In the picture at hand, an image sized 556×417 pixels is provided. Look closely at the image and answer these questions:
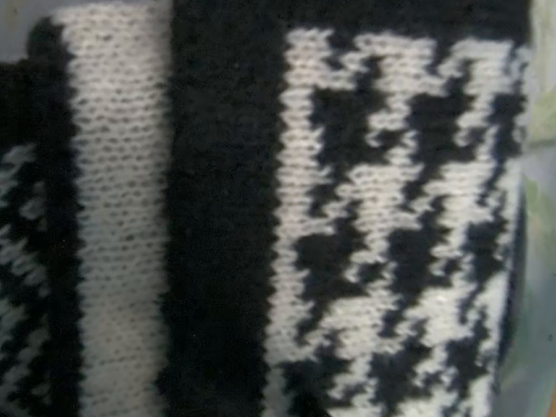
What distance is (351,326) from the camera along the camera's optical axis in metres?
0.095

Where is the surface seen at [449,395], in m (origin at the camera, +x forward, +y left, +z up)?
(0.113, -0.036, -0.039)

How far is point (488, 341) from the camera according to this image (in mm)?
116

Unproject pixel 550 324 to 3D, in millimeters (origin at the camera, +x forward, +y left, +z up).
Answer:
(286, -141, -58)

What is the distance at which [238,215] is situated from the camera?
3.05 inches

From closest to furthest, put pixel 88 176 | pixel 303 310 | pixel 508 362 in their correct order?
pixel 88 176 → pixel 303 310 → pixel 508 362

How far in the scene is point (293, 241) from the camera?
0.084 metres

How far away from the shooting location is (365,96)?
8.6cm

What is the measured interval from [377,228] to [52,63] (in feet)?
0.226

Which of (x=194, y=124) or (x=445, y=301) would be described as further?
(x=445, y=301)

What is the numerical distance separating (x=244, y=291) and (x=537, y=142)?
0.679ft

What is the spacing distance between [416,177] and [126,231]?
2.33 inches

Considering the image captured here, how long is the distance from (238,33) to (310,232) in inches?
1.48

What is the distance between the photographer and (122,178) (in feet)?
0.225

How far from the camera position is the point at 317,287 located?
0.291 feet

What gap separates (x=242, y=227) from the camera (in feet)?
0.257

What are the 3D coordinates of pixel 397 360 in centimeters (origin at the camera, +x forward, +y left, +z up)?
(10.3, -2.4, -3.0)

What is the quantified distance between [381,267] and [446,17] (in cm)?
4.7

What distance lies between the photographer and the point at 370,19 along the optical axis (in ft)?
0.272

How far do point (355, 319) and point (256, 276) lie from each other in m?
0.025

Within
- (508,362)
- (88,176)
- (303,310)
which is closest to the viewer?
(88,176)

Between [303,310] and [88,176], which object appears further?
[303,310]
